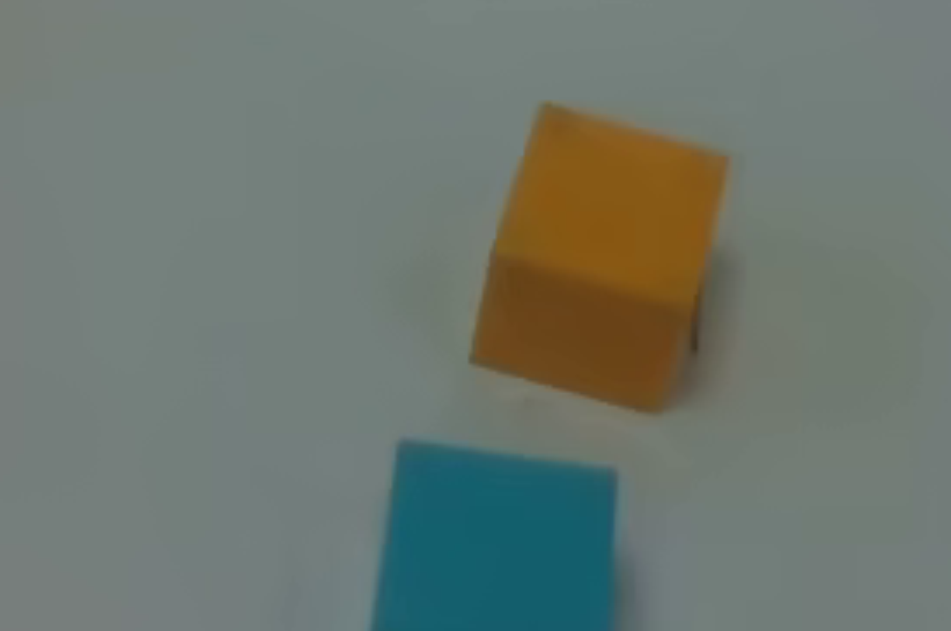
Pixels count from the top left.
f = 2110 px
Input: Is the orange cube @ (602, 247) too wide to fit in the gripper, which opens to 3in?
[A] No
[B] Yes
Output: [A]
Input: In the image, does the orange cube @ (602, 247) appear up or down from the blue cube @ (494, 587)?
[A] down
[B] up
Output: [B]
